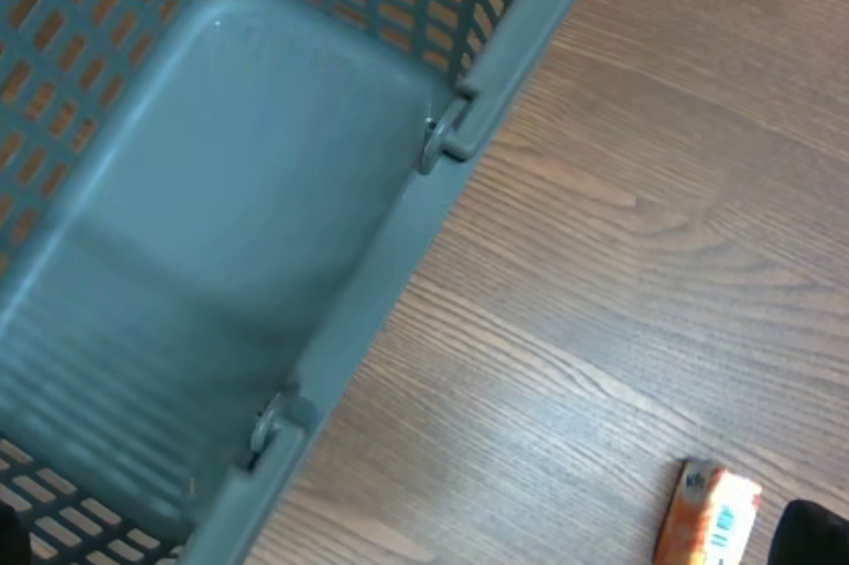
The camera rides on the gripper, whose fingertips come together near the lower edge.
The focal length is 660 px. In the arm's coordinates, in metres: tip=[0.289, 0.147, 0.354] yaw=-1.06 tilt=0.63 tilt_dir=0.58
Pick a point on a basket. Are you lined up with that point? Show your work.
Basket: at (102, 155)
Where the gripper would land if lowered straight down: (403, 450)
Gap right in the image ≈ -0.216 m
Gap up in the image ≈ 0.204 m
Image right, in the arm's axes = (cos(yaw), sin(yaw)) = (cos(-1.06), sin(-1.06)) = (0.489, -0.872)
Image up, in the arm's axes = (-sin(yaw), cos(yaw)) = (0.872, 0.489)
Move = gap right × image right + gap up × image up = -0.216 × (0.489, -0.872) + 0.204 × (0.872, 0.489) = (0.072, 0.288) m
New position = tip + move = (0.289, 0.147) + (0.072, 0.288) = (0.361, 0.435) m
Distance to move = √(0.072² + 0.288²) = 0.297 m
Lined up (within 0.02 m)? 0.297 ≥ 0.02, so no
